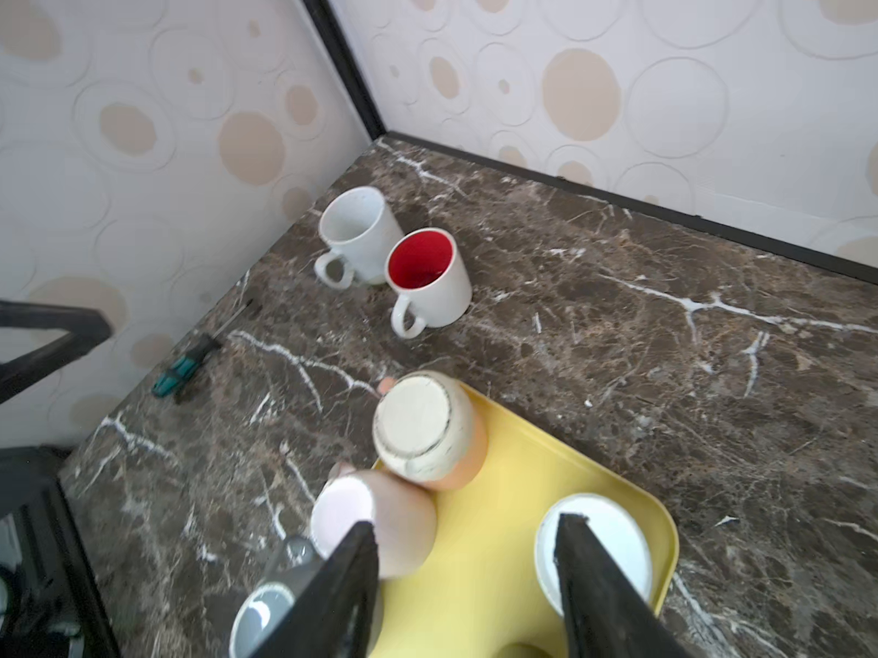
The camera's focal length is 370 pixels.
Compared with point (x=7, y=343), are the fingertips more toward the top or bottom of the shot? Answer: Bottom.
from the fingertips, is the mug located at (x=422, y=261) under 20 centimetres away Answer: No.
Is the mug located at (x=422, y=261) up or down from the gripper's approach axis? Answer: Down.
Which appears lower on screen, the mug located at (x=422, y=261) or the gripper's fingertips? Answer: The gripper's fingertips.
